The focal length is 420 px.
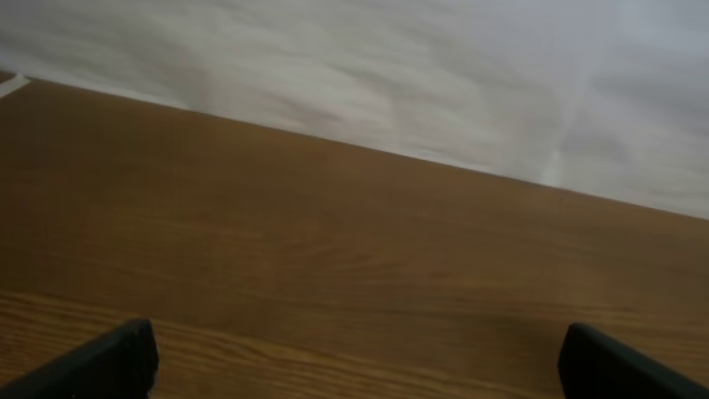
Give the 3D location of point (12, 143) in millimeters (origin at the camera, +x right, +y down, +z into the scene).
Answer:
(-382, -63, 464)

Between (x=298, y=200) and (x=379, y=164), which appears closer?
(x=298, y=200)

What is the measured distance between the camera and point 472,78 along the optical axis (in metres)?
0.579

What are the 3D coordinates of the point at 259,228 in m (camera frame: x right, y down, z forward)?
(-0.095, 0.028, 0.420)

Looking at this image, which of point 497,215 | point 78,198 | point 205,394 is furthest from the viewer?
point 497,215

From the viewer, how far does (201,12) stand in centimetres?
56.1

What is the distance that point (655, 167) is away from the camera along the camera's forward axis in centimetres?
61.6

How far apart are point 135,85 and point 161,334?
0.461 m

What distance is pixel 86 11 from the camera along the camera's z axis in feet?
1.872

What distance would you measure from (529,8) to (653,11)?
0.154m

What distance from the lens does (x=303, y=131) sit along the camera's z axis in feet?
2.095

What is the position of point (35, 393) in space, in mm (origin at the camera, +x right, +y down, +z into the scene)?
(-50, 30, 65)

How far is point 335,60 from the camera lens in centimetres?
58.2

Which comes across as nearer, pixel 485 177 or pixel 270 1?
pixel 270 1

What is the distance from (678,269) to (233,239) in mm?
515

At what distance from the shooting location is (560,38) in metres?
0.546

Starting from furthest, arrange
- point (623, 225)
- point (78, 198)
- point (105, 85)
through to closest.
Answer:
point (105, 85) → point (623, 225) → point (78, 198)

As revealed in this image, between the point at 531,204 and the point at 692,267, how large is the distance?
19.8 centimetres

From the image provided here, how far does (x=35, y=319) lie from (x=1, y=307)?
2.7 centimetres

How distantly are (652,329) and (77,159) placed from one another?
24.27 inches

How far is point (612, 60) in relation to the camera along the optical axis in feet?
1.815

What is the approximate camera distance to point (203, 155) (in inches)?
20.53

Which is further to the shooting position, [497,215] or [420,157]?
[420,157]
